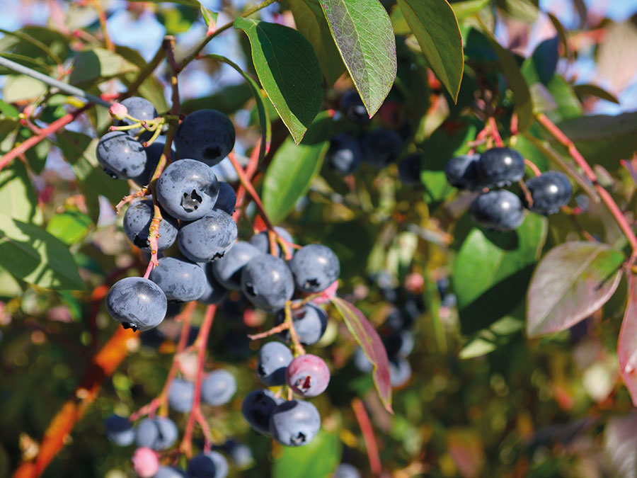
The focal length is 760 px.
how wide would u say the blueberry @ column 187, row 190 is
approximately 0.014m

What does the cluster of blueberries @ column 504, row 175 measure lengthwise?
approximately 0.039m

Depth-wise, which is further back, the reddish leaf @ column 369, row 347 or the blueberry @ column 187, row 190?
the reddish leaf

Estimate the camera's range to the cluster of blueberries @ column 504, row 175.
approximately 0.227m

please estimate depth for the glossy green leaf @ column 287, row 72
approximately 0.182m

